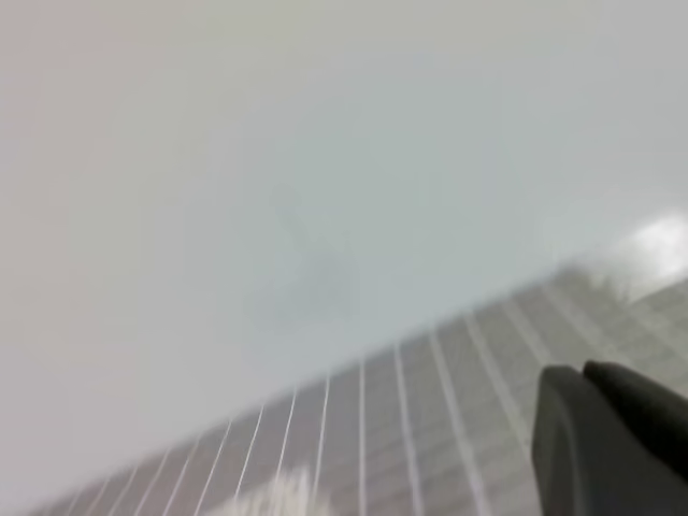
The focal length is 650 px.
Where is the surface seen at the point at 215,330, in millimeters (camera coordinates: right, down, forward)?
(-145, 67, 809)

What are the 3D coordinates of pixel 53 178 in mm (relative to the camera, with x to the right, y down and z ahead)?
(-316, -110, 746)

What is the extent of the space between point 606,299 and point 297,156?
354 millimetres

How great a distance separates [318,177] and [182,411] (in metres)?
0.358

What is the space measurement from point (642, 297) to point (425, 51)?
1.072 ft

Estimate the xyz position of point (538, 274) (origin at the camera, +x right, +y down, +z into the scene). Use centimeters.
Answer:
(24.2, -0.2, 77.2)

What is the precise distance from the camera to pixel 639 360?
513mm

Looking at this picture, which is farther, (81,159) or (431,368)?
(81,159)

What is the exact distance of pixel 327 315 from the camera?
799 mm

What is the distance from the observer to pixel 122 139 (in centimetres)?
72.5

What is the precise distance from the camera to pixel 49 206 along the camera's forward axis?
29.85 inches

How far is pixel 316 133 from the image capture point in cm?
71.9

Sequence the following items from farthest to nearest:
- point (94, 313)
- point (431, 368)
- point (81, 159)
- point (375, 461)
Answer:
point (94, 313) → point (81, 159) → point (431, 368) → point (375, 461)

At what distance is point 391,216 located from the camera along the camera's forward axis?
2.471 feet

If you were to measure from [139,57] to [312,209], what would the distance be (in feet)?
0.795

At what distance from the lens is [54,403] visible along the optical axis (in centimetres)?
85.3

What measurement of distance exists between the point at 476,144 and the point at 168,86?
0.339 m

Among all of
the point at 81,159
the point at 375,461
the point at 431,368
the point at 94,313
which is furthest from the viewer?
the point at 94,313

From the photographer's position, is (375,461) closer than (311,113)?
Yes

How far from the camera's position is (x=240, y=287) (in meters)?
0.788

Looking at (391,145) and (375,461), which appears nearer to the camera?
(375,461)

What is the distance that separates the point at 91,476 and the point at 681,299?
2.447ft

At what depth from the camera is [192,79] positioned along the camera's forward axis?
696 mm
